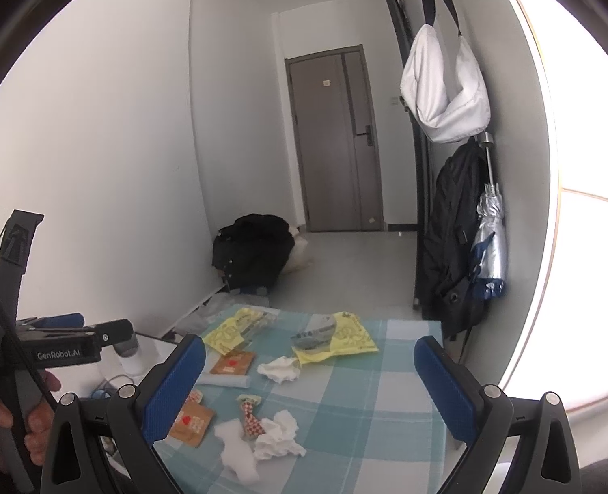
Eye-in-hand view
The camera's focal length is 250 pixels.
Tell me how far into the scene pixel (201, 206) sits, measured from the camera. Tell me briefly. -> It's roughly 1.354 meters from the lens.
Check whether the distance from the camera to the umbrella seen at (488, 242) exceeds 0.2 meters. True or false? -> true
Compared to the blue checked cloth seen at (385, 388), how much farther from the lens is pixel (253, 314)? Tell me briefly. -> It's 0.188 meters farther away.
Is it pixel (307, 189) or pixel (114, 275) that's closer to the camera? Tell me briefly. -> I'd say pixel (114, 275).
